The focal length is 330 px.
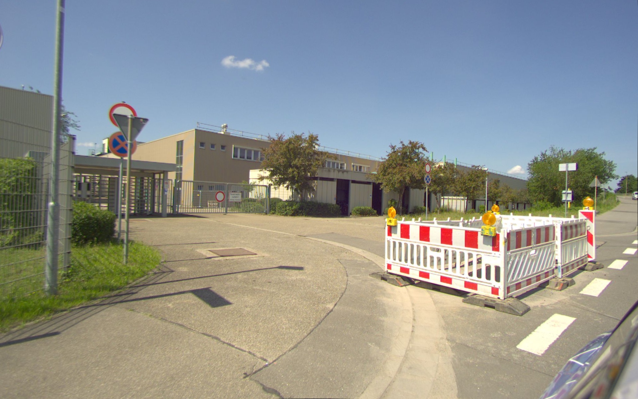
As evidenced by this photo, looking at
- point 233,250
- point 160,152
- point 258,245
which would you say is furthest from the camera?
point 160,152

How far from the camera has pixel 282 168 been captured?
946 inches

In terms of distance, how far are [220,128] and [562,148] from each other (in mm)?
42384

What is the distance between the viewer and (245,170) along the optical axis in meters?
43.5

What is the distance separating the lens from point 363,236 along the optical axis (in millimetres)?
11861

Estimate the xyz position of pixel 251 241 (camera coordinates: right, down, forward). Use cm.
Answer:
(-185, 129, 963)

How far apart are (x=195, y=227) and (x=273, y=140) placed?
1162cm

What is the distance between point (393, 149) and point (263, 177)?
1009 centimetres

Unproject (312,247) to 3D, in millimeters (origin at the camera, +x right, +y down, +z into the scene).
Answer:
(-68, 1351, 8991)

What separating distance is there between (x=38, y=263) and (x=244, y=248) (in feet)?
12.9

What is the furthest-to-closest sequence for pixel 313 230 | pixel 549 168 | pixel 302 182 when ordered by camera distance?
pixel 549 168 > pixel 302 182 > pixel 313 230

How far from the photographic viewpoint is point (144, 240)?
895cm

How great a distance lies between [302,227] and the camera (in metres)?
14.5

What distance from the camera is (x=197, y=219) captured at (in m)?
16.7

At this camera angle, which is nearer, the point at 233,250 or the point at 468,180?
the point at 233,250

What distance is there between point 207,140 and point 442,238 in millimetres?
38154

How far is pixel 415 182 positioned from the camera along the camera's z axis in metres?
27.0

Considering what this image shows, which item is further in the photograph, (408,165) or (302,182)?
(408,165)

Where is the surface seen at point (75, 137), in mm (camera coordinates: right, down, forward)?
(-3507, -815, 4841)

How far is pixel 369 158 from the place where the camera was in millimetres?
61832

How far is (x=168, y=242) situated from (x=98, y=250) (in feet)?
6.89

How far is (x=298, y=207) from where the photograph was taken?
76.7 feet
